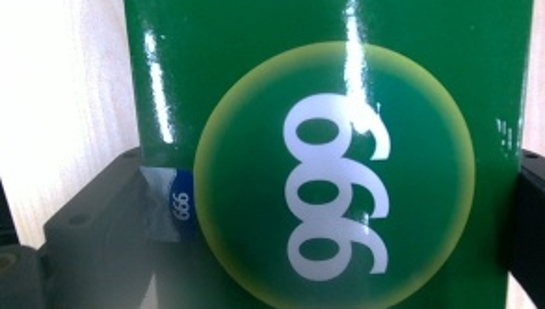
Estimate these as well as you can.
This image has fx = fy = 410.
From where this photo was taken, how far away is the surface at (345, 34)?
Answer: About 72 mm.
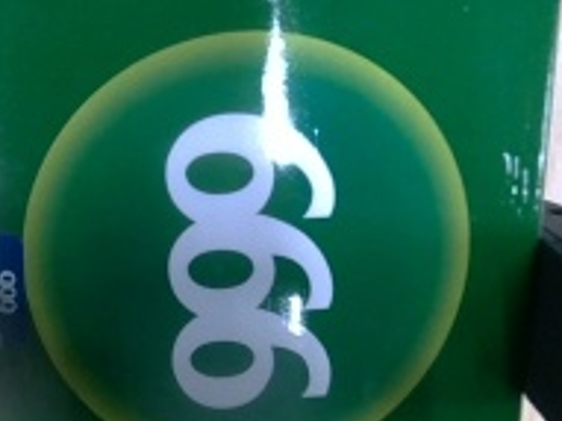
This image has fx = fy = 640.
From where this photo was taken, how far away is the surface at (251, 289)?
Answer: About 79 mm.
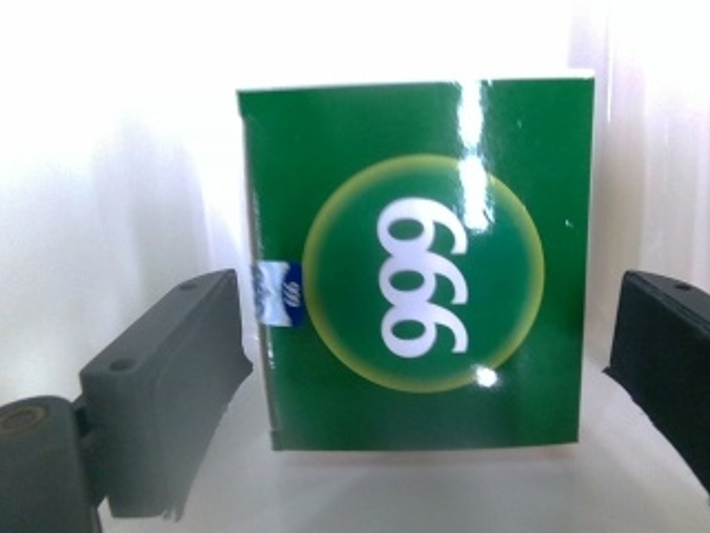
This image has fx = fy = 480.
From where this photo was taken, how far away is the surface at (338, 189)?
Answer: About 107 mm.
